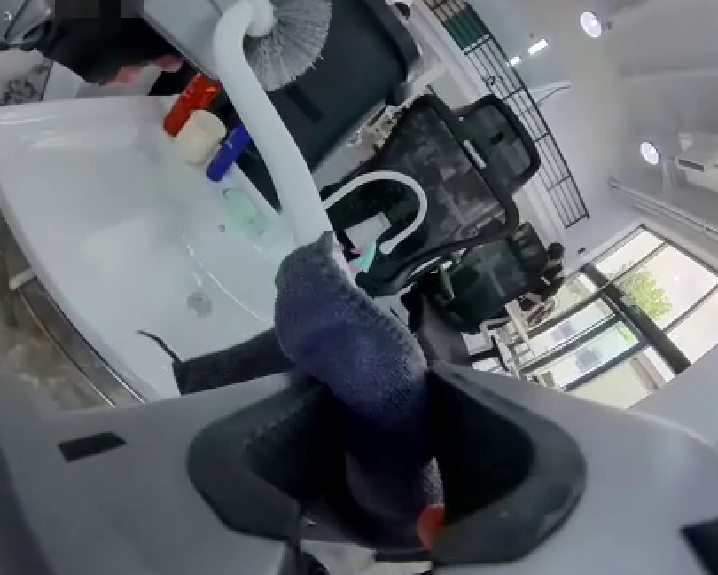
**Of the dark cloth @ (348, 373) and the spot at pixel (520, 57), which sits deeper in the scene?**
Looks like the spot at pixel (520, 57).

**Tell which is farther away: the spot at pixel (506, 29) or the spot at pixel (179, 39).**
Farther: the spot at pixel (506, 29)

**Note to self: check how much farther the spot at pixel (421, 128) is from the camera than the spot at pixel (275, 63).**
The spot at pixel (421, 128) sits 0.61 m further back.

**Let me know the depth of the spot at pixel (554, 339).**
Approximately 4.54 m.

